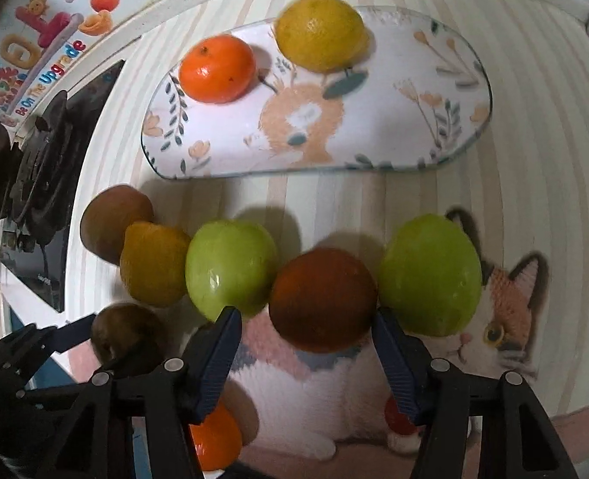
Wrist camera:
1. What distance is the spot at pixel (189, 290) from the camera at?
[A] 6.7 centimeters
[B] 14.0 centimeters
B
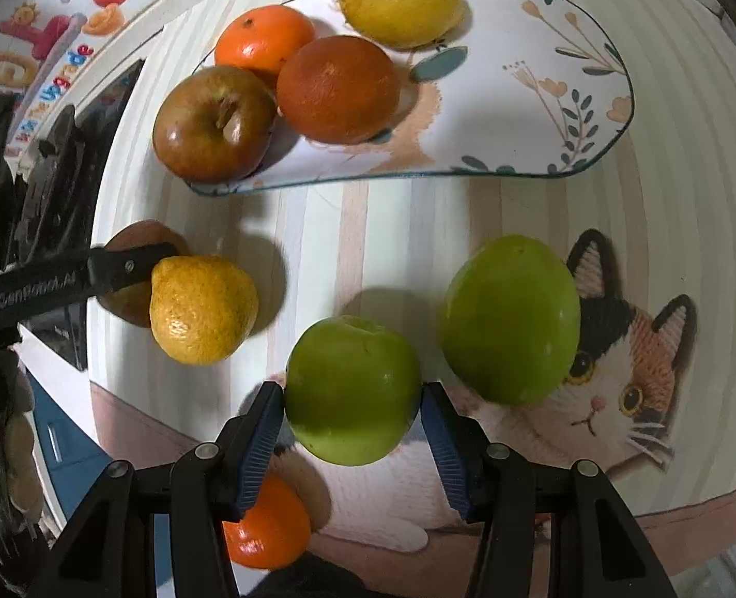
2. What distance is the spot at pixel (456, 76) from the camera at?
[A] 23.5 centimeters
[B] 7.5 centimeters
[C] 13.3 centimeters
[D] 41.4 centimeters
C
